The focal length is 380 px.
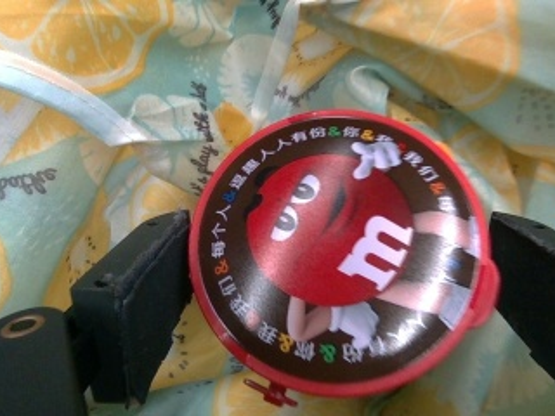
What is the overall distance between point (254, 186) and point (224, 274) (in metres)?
0.018

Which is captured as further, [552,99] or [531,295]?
[552,99]

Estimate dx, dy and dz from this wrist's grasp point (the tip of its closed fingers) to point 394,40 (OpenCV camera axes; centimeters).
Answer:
(1.8, -6.0, 0.2)

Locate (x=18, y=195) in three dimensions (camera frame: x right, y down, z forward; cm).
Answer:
(-6.3, -0.3, 9.6)

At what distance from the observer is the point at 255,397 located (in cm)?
13.4

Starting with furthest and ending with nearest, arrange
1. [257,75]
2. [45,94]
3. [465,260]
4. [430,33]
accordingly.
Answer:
1. [257,75]
2. [430,33]
3. [45,94]
4. [465,260]

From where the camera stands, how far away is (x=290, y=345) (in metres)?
0.063

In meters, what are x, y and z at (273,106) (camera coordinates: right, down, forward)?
(-0.002, -0.045, 0.169)

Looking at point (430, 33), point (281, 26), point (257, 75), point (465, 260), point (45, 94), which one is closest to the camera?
point (465, 260)

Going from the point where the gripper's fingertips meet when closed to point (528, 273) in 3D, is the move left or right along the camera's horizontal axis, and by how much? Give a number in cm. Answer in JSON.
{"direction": "right", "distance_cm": 3.6}

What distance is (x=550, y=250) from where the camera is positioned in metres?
0.071

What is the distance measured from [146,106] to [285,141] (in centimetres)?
4.9

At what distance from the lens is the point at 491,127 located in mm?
121

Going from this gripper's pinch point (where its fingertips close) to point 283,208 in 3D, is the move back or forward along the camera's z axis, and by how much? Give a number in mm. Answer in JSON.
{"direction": "back", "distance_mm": 41}

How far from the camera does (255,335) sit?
65 millimetres

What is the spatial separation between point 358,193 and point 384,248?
0.037ft

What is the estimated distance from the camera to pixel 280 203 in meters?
0.072

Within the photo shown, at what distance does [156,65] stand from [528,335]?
0.120 metres

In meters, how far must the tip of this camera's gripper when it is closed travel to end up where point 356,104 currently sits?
0.050

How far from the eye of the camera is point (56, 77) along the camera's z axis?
87 millimetres

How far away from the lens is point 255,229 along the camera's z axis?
2.83 inches

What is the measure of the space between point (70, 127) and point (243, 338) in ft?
0.236

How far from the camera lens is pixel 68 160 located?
0.330 ft

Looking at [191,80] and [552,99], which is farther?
[191,80]

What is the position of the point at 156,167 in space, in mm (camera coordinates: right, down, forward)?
(-37, -13, 120)

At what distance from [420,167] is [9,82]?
0.085 m
